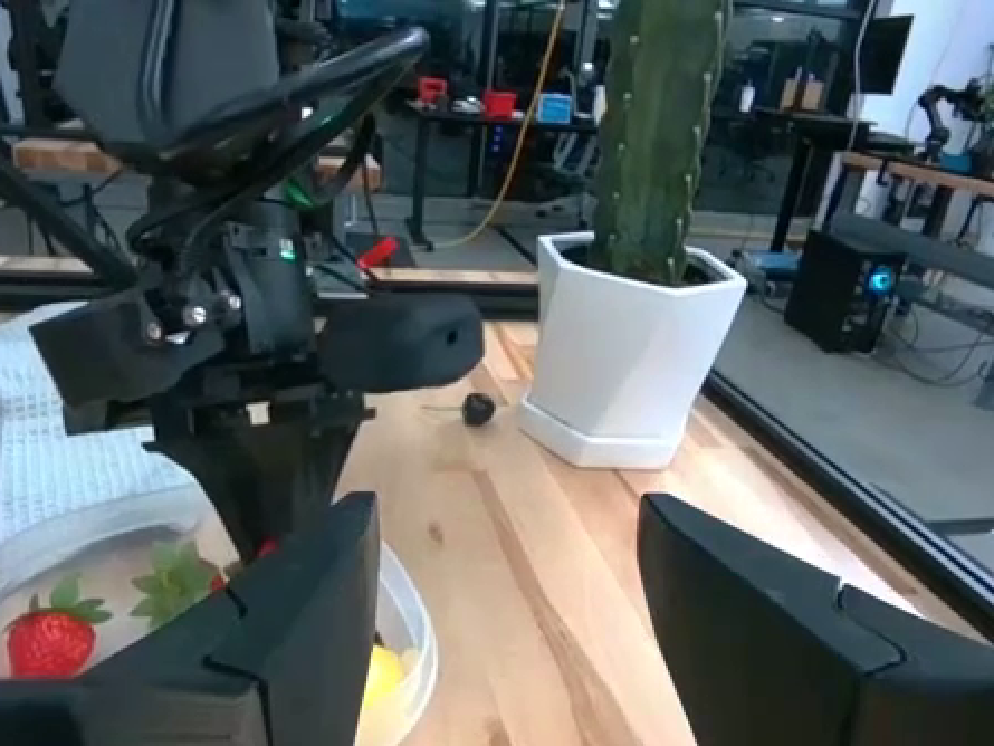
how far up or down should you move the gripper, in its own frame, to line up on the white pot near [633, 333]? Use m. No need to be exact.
0.06 metres down.
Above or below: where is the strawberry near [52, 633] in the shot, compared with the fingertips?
Below.
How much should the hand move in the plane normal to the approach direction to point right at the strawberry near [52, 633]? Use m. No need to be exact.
0.17 metres left, then 0.13 metres down.
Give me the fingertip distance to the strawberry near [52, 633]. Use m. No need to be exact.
0.25 metres.
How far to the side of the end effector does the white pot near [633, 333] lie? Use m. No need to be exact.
0.10 metres right.
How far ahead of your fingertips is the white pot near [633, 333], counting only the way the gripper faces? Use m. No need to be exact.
0.33 metres.
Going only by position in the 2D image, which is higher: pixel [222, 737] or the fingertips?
The fingertips.
